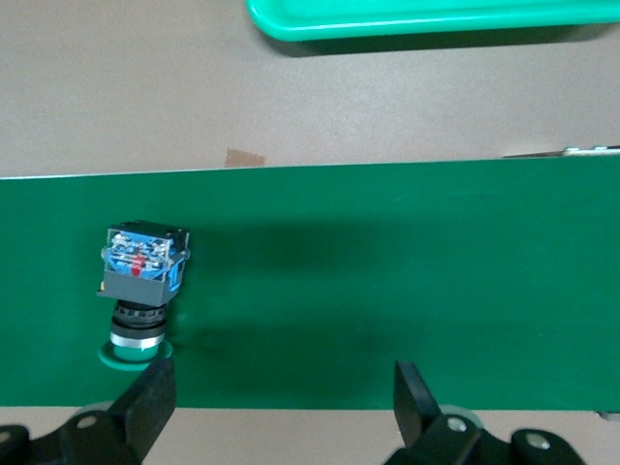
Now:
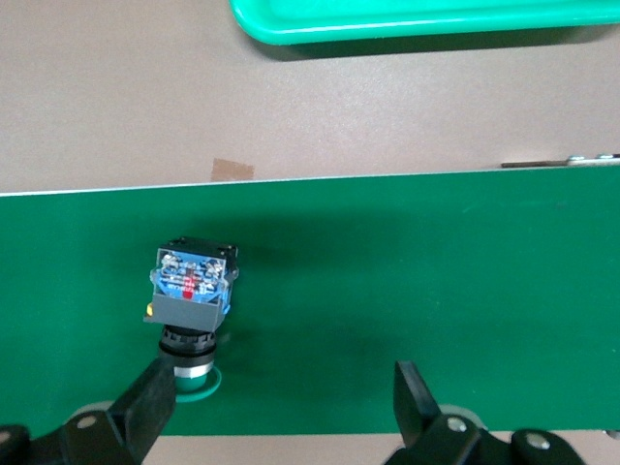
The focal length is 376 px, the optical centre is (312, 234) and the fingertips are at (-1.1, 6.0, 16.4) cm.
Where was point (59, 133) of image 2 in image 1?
[84, 123]
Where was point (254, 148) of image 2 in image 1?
[265, 139]
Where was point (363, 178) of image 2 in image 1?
[354, 166]
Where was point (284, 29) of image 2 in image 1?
[295, 26]
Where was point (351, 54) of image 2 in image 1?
[359, 51]
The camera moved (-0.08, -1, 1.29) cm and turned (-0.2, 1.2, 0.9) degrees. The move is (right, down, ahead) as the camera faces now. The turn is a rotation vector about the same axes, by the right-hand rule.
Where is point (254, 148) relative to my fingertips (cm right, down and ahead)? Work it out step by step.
Same point in image 1: (265, 139)
Lens distortion: small
With the camera's turn undone = (265, 139) rotated by (0.2, -1.2, -0.9) degrees = (255, 138)
Disparity in y = 138 - 148 = -10 px
Pixels from centre = 138 - 234 = -96 px
Depth = (focal length * move down - pixels from centre * move ahead) / disparity = (376 * (-1) - (-96) * 1.29) / (-10) = (-376 - (-123.84)) / (-10) = -252.16 / (-10) = 25.2 cm
Right of the camera = (x - centre x) * depth / focal length = (254 - 312) * 25.2 / 376 = -3.9 cm
Down from the camera = (y - centre y) * depth / focal length = (148 - 234) * 25.2 / 376 = -5.8 cm
Offset = (right, down, depth) - fingertips = (-3.9, -5.8, 25.2) - (-1.1, 6.0, 16.4) = (-2.8, -11.8, 8.8) cm
Is that point where the fingertips would close? no
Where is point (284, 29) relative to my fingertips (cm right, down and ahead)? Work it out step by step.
Same point in image 1: (295, 26)
Lens distortion: small
With the camera's turn undone = (295, 26) rotated by (0.2, -1.2, -0.9) degrees = (284, 24)
Disparity in y = 24 - 29 = -5 px, too small to triangulate
Depth by eye ≈ 22.3 cm
Right of the camera = (x - centre x) * depth / focal length = (284 - 312) * 22.3 / 376 = -1.7 cm
Down from the camera = (y - centre y) * depth / focal length = (29 - 234) * 22.3 / 376 = -12.2 cm
Offset = (right, down, depth) - fingertips = (-1.7, -12.2, 22.3) - (-1.1, 6.0, 16.4) = (-0.6, -18.2, 5.9) cm
Is that point where the fingertips would close? no
